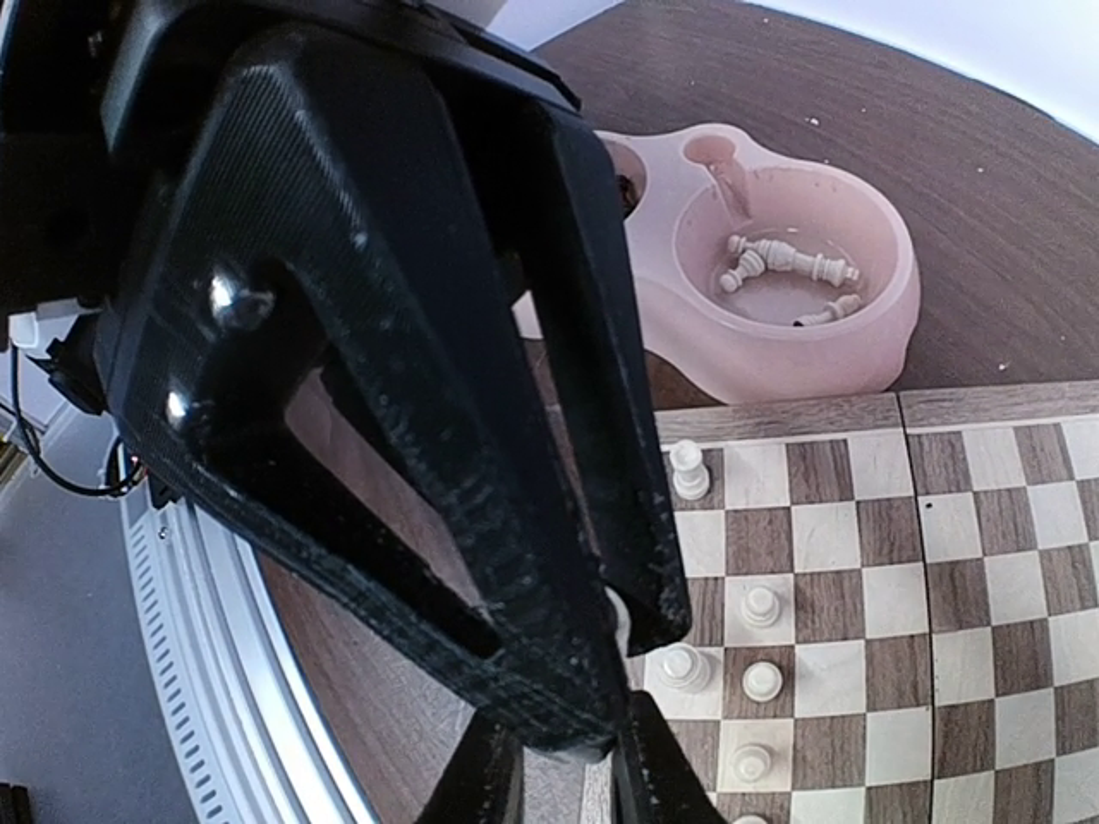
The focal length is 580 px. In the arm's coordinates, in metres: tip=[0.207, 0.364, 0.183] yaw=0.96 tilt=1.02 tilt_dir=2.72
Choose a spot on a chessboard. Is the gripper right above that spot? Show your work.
Chessboard: pixel (917, 527)
Spot straight below the gripper: (567, 719)
Error right in the picture ≈ 0.116 m
Error up in the picture ≈ 0.070 m
Picture right, in the arm's axes = (cos(yaw), sin(yaw)) = (cos(0.96), sin(0.96)) = (0.574, 0.819)
Picture up, in the arm's axes = (-sin(yaw), cos(yaw)) = (-0.819, 0.574)
Move = error right × picture right + error up × picture up = 0.116 × (0.574, 0.819) + 0.070 × (-0.819, 0.574) = (0.009, 0.135) m
New position = tip + move = (0.207, 0.364) + (0.009, 0.135) = (0.216, 0.499) m
Distance to move = √(0.009² + 0.135²) = 0.135 m
Lined up (within 0.02 m)? 0.135 ≥ 0.02, so no
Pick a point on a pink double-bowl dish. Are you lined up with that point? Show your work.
Pink double-bowl dish: pixel (708, 184)
Spot straight below the gripper: (567, 719)
Error right in the picture ≈ 0.058 m
Error up in the picture ≈ 0.280 m
Picture right, in the arm's axes = (cos(yaw), sin(yaw)) = (cos(0.96), sin(0.96)) = (0.574, 0.819)
Picture up, in the arm's axes = (-sin(yaw), cos(yaw)) = (-0.819, 0.574)
Move = error right × picture right + error up × picture up = 0.058 × (0.574, 0.819) + 0.280 × (-0.819, 0.574) = (-0.196, 0.208) m
New position = tip + move = (0.207, 0.364) + (-0.196, 0.208) = (0.011, 0.572) m
Distance to move = √((-0.196)² + 0.208²) = 0.286 m
Lined up (within 0.02 m)? 0.286 ≥ 0.02, so no
